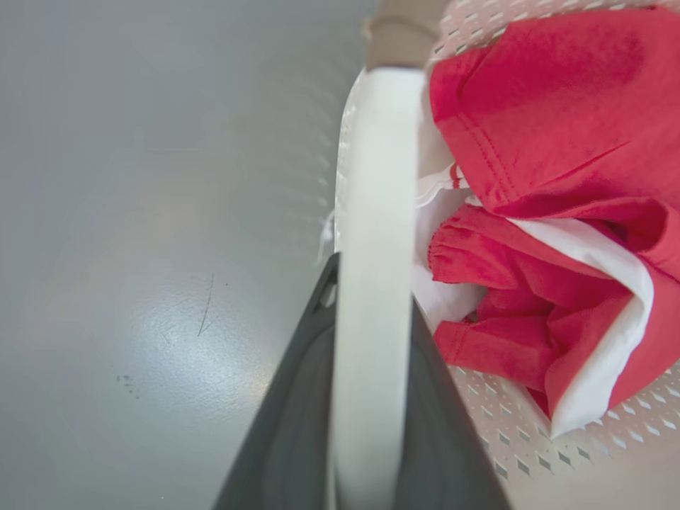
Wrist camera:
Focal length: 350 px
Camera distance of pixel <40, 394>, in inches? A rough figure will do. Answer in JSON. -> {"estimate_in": 8}
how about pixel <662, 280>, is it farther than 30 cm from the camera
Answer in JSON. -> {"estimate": false}
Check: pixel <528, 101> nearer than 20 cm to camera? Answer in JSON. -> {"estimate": true}
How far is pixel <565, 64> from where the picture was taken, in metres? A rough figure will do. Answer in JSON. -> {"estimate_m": 0.13}
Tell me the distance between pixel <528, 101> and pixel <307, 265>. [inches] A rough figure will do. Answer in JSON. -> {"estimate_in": 6}
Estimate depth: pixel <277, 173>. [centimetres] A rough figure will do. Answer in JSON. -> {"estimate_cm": 20}
